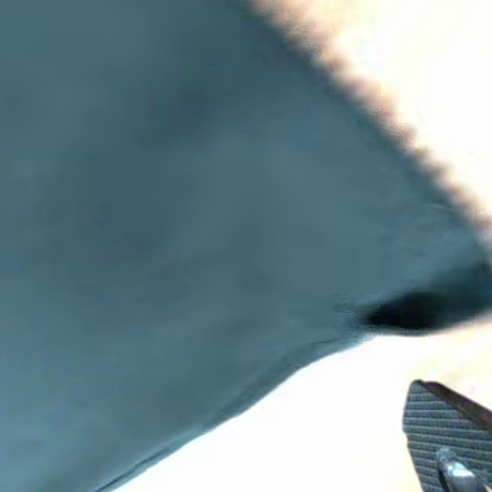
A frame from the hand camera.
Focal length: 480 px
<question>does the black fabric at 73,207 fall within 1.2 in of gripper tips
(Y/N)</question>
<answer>N</answer>
